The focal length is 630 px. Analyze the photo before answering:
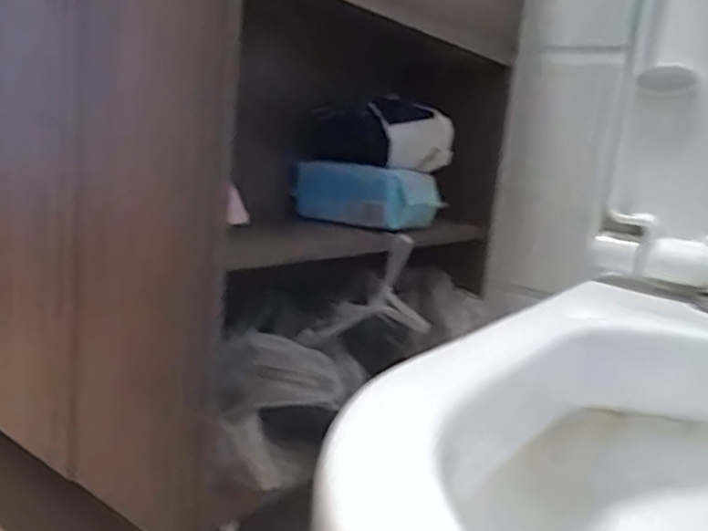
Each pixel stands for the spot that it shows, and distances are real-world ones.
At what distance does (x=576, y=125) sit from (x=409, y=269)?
26.1 cm

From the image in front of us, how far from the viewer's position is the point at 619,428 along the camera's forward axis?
16.48 inches

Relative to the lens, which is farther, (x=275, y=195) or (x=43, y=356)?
(x=275, y=195)

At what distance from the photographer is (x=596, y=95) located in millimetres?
561

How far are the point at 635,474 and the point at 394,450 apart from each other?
18.9 cm

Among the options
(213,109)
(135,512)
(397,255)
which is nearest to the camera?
(213,109)

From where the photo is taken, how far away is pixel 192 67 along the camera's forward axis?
1.424ft

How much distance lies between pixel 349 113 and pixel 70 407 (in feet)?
1.333

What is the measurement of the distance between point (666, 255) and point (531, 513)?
219mm

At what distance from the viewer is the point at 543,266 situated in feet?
2.553

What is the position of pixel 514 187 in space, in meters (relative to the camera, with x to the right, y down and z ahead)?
(0.201, -0.098, 0.791)

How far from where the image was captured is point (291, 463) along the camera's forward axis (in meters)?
0.588

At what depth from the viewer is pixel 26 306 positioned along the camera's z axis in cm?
59.8

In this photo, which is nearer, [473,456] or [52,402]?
[473,456]

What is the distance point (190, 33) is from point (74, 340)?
0.295m

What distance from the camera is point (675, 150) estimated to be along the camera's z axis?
50.9cm

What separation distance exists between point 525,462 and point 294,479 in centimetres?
22.0

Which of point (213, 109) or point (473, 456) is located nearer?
point (213, 109)

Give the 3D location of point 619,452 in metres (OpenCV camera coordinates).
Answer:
(0.178, 0.126, 0.423)

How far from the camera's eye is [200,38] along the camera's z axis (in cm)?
42.7

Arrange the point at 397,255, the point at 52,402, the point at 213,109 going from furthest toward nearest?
1. the point at 397,255
2. the point at 52,402
3. the point at 213,109

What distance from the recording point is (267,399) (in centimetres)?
58.1

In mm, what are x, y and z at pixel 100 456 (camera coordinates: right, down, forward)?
(-220, 166, 547)
